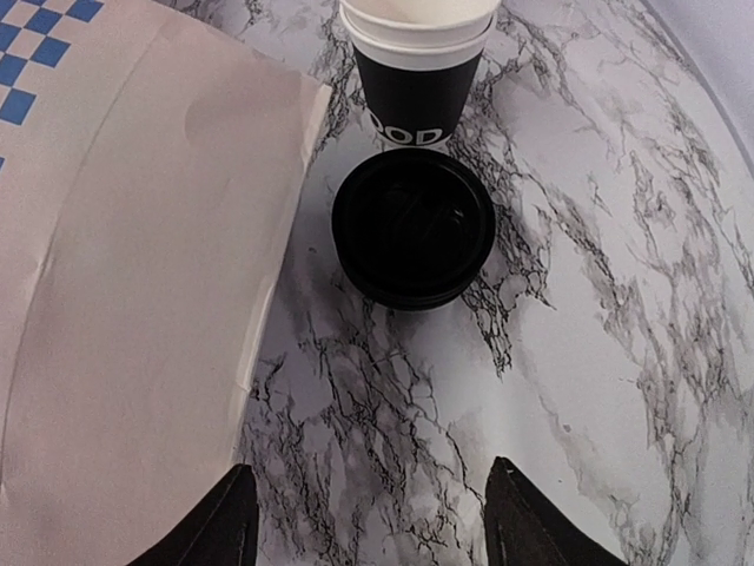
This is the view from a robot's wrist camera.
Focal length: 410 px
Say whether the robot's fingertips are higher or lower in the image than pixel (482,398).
Lower
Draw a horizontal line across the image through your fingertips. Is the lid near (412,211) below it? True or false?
False
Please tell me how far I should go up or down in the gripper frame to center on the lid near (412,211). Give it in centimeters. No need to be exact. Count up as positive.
2
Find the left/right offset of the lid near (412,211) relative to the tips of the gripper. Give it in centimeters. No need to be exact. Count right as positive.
3
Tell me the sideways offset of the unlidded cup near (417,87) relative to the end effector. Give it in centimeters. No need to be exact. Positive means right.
3
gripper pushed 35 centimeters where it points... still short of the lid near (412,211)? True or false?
False
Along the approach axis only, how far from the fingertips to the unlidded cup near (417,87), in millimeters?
172
